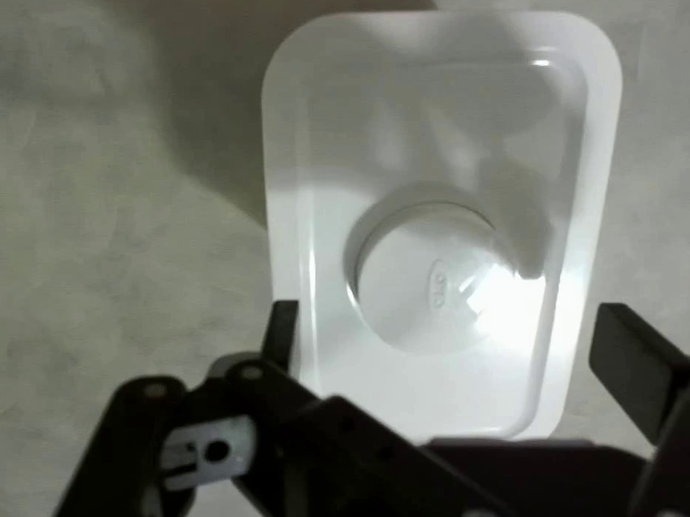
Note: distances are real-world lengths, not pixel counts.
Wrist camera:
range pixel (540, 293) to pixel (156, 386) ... 5.0 in
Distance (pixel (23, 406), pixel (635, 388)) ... 16.1 in
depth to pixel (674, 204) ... 13.6 in
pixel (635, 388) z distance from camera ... 5.4 in
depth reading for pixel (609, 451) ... 3.7 in
